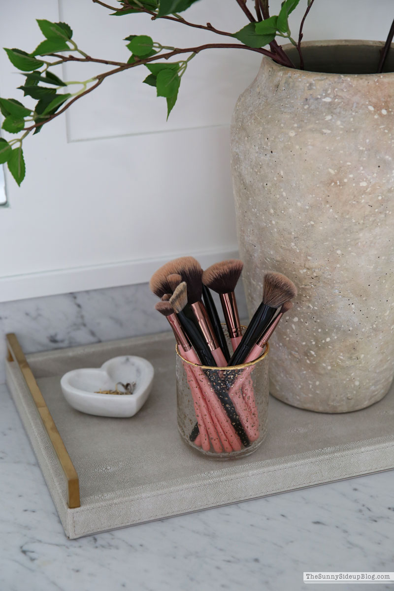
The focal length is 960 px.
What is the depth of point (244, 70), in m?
1.066
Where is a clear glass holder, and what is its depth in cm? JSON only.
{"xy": [223, 406], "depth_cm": 90.0}
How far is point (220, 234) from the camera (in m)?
1.136
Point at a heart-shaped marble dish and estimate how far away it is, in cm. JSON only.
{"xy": [109, 380], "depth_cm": 103.3}
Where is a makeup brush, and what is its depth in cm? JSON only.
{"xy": [215, 380], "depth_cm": 88.7}
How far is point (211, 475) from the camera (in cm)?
89.0
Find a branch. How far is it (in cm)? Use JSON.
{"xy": [142, 62], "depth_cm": 83.0}
